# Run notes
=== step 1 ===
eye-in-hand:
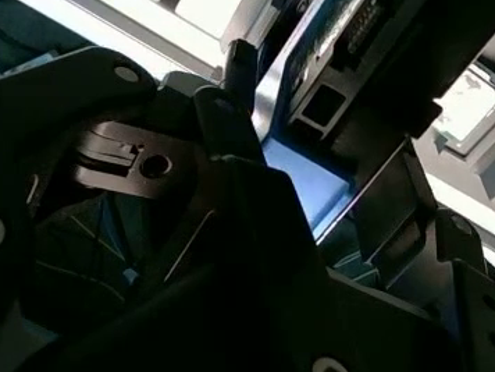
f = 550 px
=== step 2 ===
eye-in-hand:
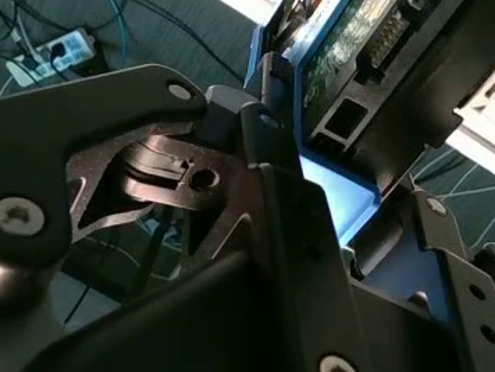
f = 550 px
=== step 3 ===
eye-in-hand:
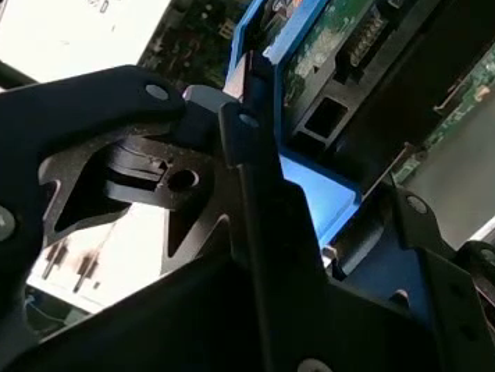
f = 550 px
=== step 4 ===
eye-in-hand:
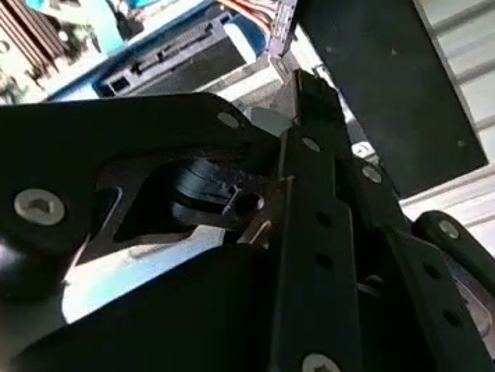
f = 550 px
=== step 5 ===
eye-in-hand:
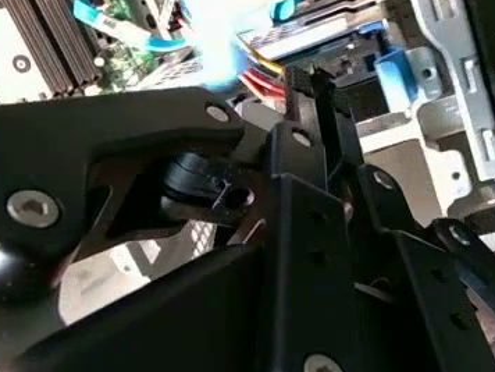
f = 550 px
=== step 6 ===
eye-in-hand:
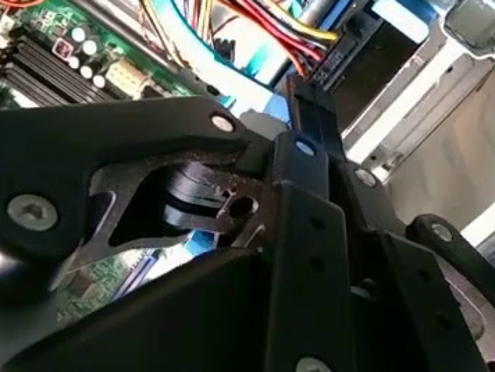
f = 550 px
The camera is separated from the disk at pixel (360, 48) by 15.9 cm.
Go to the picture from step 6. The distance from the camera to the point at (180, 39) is 15.3 cm.
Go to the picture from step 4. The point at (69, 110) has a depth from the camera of 9.5 cm.
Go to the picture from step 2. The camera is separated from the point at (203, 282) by 8.0 cm.
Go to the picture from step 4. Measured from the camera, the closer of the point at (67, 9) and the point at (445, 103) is the point at (445, 103).
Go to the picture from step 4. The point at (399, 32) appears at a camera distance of 17.7 cm.
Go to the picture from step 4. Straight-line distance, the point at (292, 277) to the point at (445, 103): 13.3 cm.
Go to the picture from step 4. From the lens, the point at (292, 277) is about 7.9 cm away.
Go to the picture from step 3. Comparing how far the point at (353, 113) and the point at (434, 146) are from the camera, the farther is the point at (434, 146).
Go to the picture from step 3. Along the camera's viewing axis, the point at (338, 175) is 13.3 cm out.
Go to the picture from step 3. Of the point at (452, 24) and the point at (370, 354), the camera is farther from the point at (452, 24).
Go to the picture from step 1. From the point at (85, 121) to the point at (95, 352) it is 4.3 cm.
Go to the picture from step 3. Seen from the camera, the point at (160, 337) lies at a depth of 7.1 cm.
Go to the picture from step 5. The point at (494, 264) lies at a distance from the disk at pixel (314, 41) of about 9.1 cm.
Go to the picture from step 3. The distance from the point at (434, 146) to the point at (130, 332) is 45.1 cm.
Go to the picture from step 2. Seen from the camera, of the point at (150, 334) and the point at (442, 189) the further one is the point at (442, 189).
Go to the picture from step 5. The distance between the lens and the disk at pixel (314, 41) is 17.5 cm.
